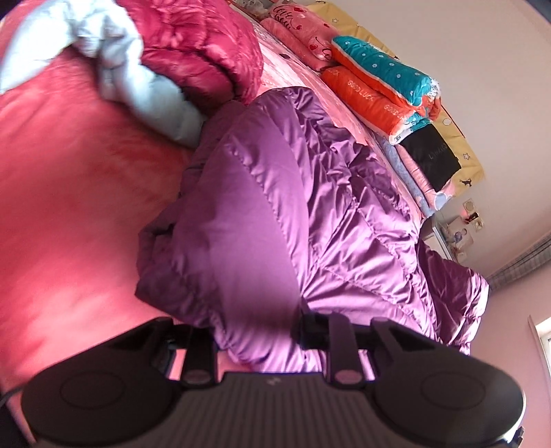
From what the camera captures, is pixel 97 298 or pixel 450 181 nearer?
pixel 97 298

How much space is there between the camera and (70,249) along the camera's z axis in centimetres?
12.9

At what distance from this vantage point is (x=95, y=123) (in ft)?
0.578

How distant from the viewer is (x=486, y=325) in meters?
1.088

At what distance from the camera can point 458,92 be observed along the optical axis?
1.158 metres

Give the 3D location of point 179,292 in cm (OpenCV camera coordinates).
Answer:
(-3.9, 2.0, 10.1)

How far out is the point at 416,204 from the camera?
123.8 cm

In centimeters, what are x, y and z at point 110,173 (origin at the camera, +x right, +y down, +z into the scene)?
(-13.0, -5.6, 17.3)

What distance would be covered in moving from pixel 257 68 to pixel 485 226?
6.025 feet

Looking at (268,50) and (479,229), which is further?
(479,229)

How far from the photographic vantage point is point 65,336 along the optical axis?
4.12 inches

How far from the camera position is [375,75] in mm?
1001

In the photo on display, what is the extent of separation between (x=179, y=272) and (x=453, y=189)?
163.3 cm

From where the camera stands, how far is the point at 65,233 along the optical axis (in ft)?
0.424

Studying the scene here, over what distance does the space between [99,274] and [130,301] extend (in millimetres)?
28

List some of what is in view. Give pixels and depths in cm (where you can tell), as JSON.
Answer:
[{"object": "dark red quilt", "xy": [200, 45], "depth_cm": 20.1}, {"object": "pale blue garment", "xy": [138, 79], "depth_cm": 16.6}, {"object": "purple padded jacket", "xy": [276, 214]}, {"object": "pink bedspread", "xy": [69, 172], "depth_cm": 14.4}]

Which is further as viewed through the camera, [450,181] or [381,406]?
[450,181]

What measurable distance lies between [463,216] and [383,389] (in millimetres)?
1907
